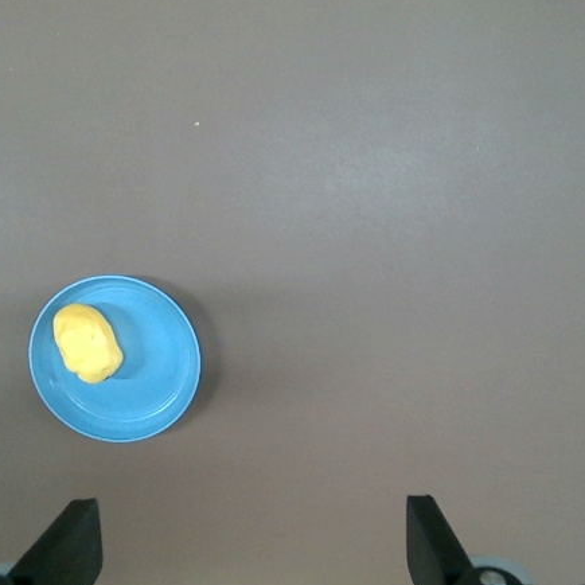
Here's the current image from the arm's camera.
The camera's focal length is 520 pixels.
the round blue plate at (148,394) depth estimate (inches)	24.4
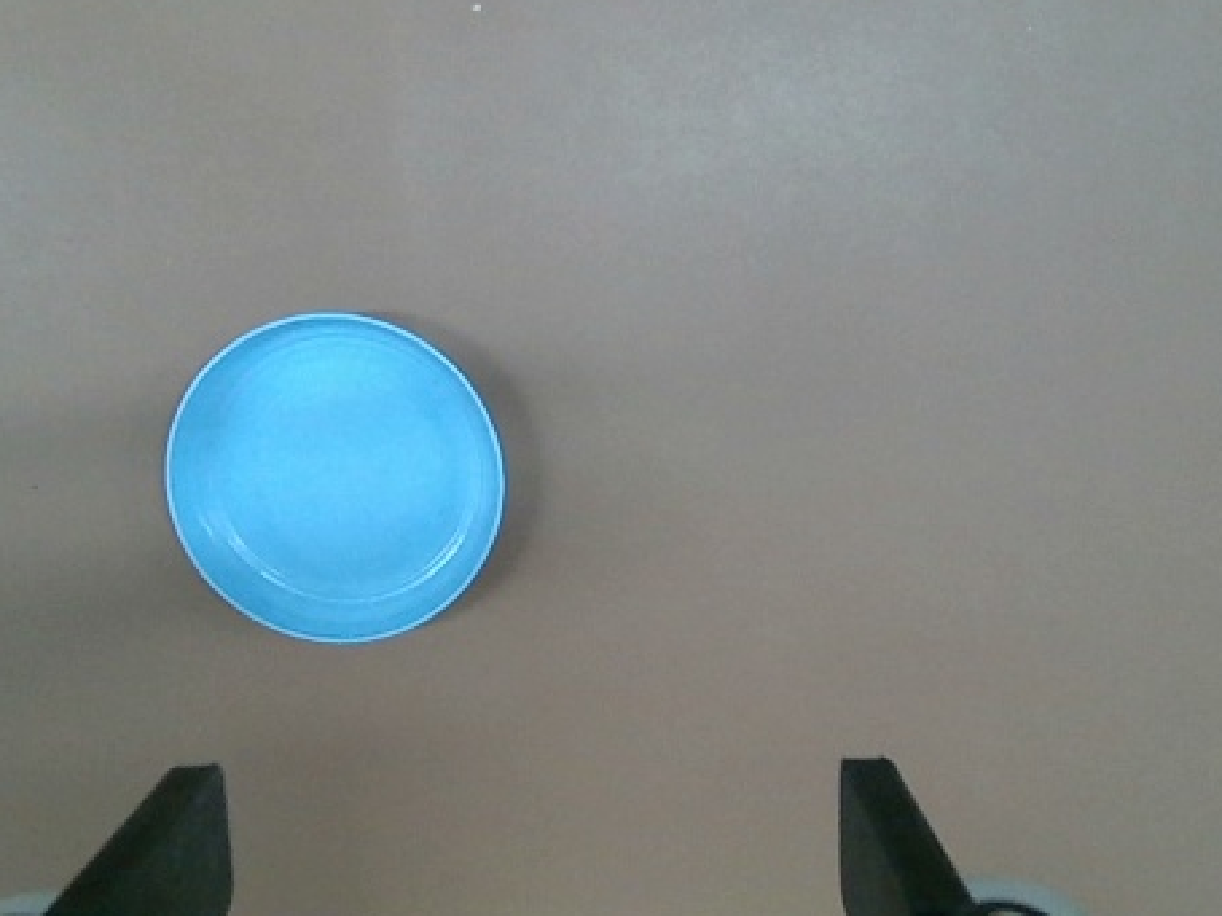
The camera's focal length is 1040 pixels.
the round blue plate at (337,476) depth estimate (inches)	24.4
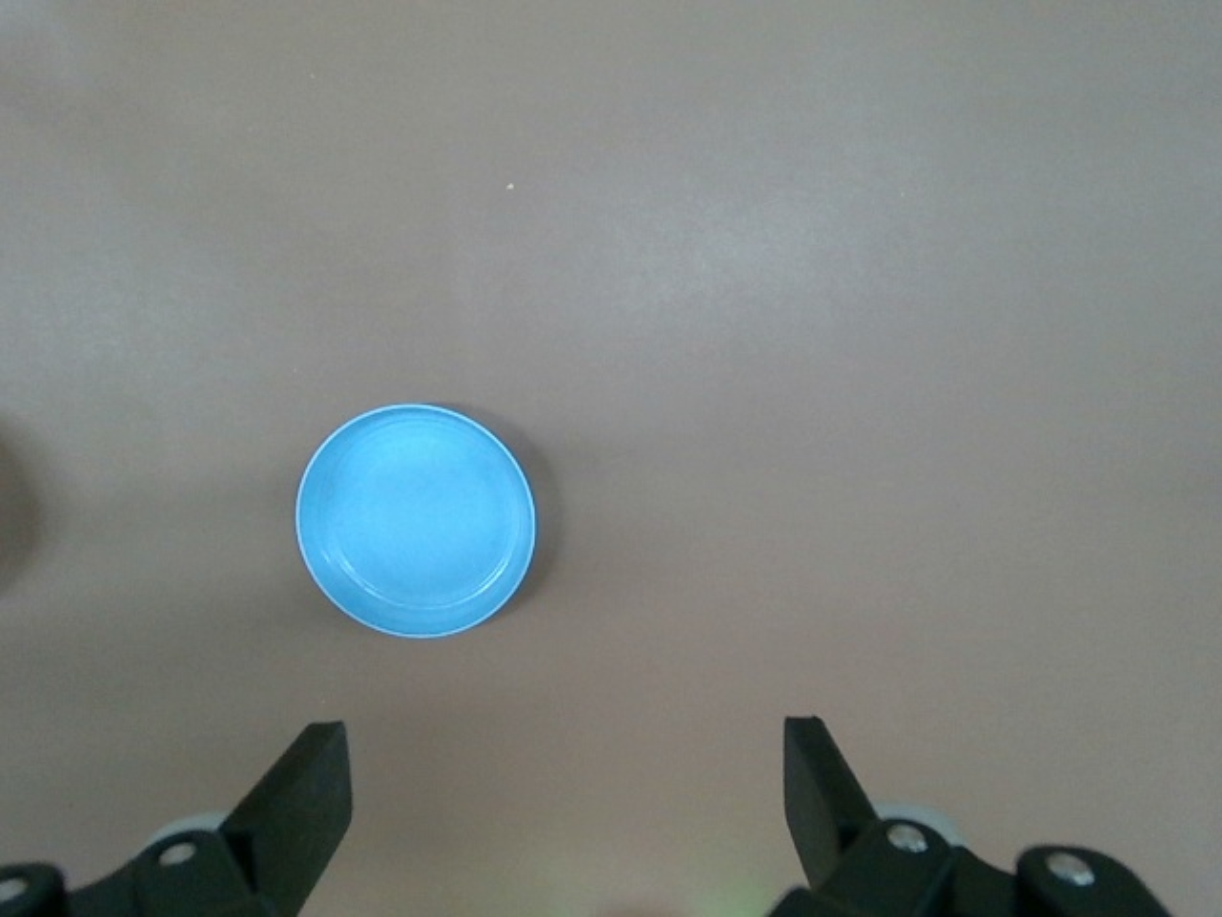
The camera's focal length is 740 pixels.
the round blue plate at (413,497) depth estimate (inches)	24.4
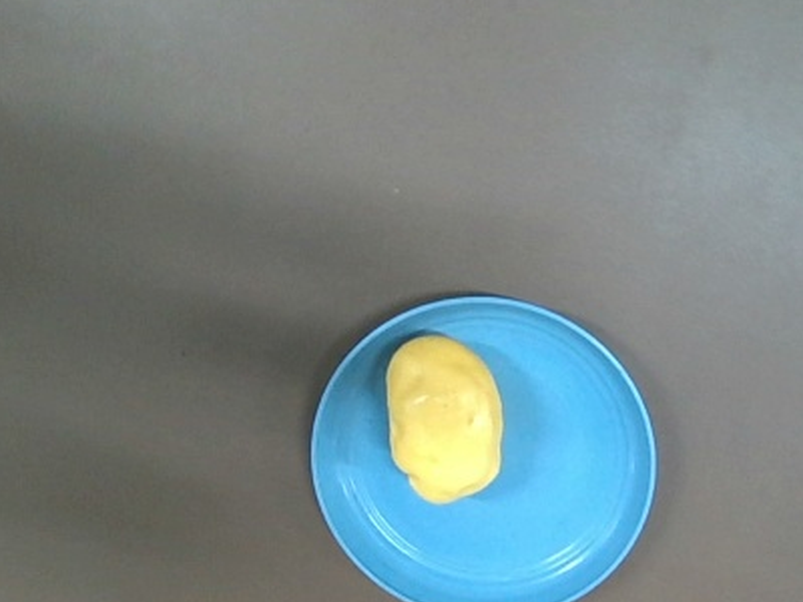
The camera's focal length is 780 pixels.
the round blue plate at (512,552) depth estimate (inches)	18.7
